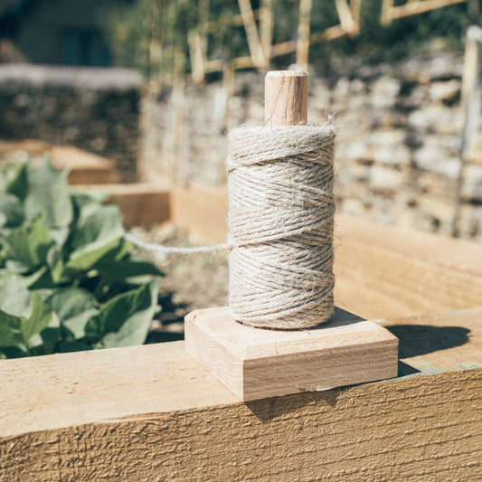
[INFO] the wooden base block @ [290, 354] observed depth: 19.9 in
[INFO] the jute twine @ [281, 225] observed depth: 21.0 in
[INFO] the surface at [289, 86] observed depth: 21.1 in
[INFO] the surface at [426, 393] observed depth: 21.3 in
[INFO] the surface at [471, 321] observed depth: 25.4 in
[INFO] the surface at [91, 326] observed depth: 26.1 in
